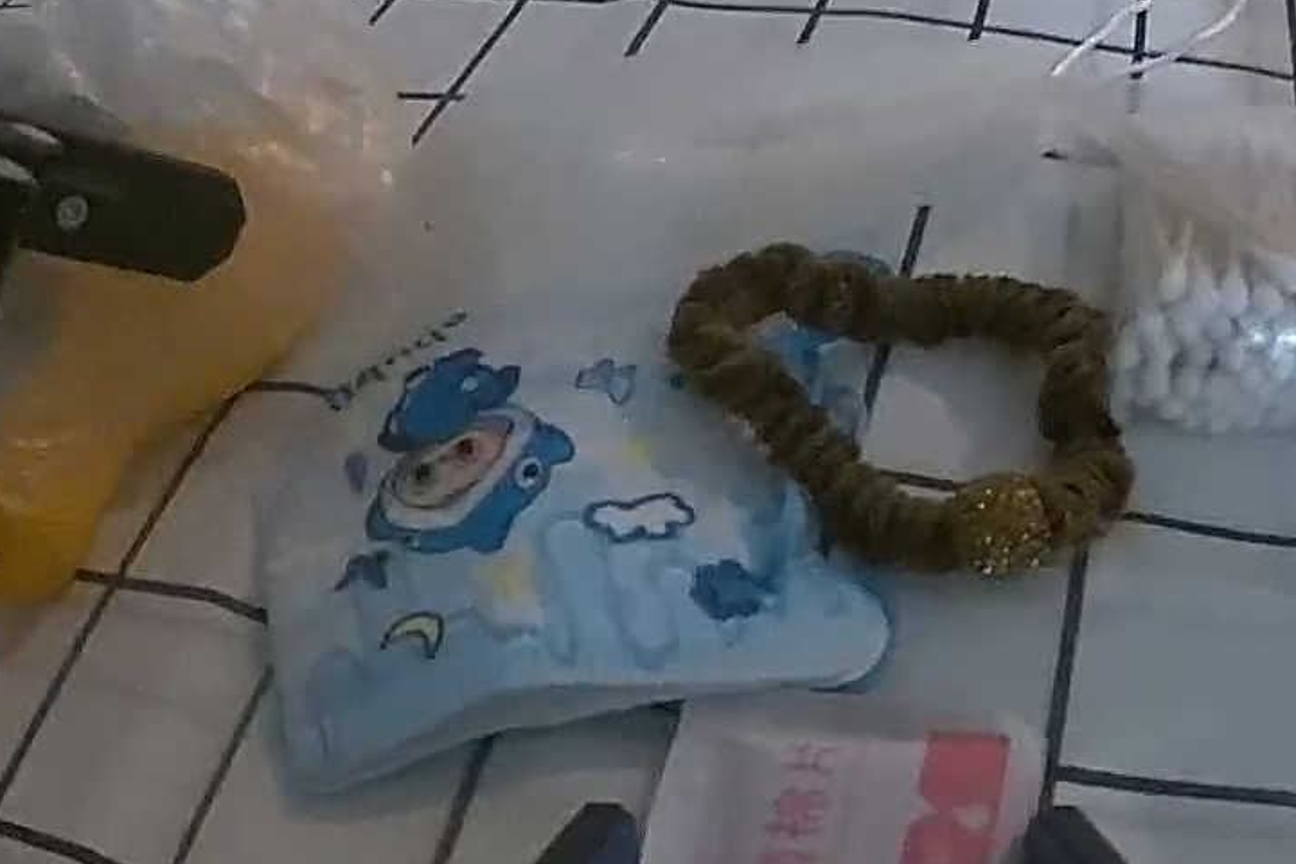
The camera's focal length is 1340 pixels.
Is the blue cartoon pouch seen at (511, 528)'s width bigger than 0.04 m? yes
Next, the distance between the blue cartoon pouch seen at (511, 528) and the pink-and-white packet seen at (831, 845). About 6.8 cm, straight-line.
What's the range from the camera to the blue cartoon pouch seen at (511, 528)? I'd estimate 19.5 cm.
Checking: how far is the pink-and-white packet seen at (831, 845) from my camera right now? The pink-and-white packet seen at (831, 845) sits about 16.7 cm away.
